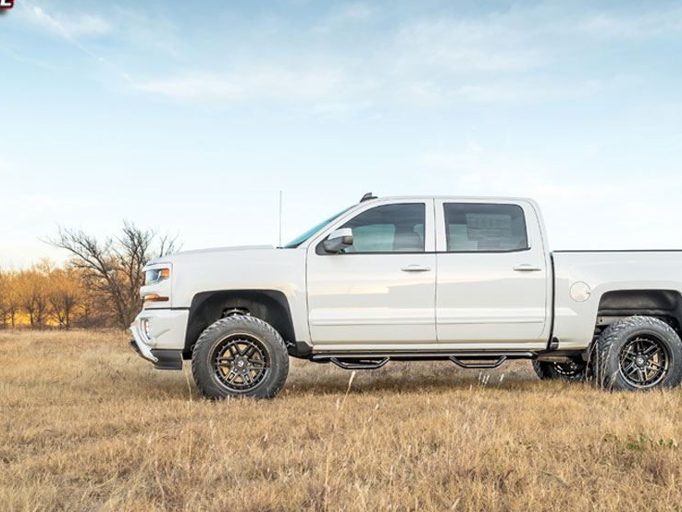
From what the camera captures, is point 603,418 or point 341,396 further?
point 341,396

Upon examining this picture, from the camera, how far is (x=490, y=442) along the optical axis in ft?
13.6

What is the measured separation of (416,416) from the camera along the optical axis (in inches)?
212

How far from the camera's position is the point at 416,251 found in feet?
22.5

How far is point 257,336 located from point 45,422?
204 cm

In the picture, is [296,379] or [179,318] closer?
[179,318]

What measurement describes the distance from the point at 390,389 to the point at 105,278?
2985cm

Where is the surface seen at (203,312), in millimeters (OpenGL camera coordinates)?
(-1484, -610, -7115)

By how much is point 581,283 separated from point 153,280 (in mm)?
4591

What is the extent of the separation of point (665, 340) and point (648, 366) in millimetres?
374

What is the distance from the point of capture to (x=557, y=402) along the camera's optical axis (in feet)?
19.4

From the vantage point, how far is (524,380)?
8.81 meters

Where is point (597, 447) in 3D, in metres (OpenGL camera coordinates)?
(1.60, -1.19, -4.00)

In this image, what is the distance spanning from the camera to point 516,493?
322cm

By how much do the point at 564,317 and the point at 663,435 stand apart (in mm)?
2796

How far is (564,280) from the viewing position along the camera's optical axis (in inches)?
274

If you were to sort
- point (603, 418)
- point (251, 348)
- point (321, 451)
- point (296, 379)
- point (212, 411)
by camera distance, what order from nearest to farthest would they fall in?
point (321, 451) → point (603, 418) → point (212, 411) → point (251, 348) → point (296, 379)

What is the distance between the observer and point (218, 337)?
666 centimetres

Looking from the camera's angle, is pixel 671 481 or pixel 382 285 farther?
pixel 382 285

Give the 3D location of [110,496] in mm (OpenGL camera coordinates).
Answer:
(-1204, -1261, -3475)

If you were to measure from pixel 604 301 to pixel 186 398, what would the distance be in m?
4.81

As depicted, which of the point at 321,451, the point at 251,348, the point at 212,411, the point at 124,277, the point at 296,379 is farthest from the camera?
the point at 124,277

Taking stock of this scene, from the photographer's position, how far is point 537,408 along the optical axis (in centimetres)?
561
